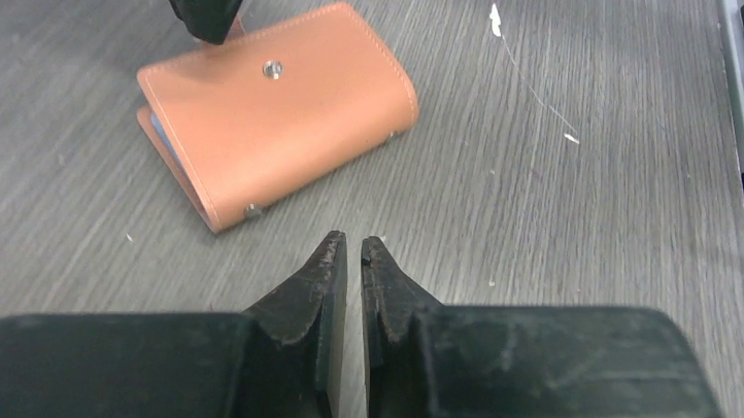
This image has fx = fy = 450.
**Can you estimate how long the card holder near (274, 104) is, in meters?**
0.111

**How far does the camera sit from the card holder near (274, 104), in meters?**
0.188

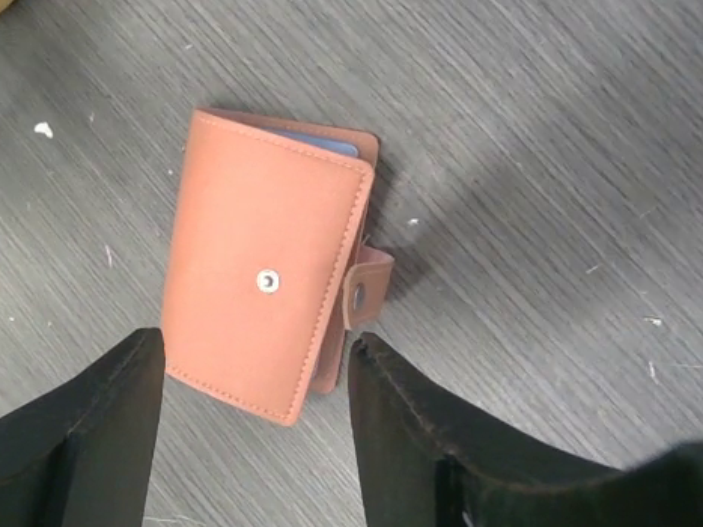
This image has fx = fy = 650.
**How far does the camera sit from the card holder, in meters?**
0.241

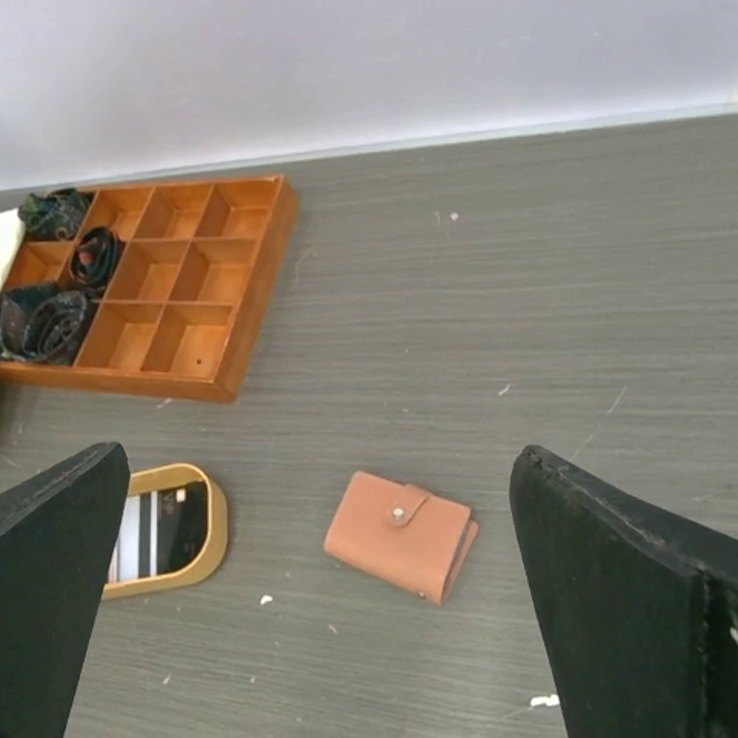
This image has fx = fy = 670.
**How far does the camera sit from the card holder near (400, 534), in meters?**
0.531

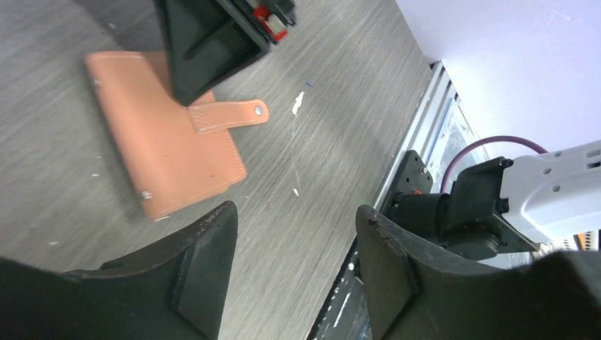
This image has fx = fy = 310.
**How far does the camera sit from the strap, in meters?**
0.229

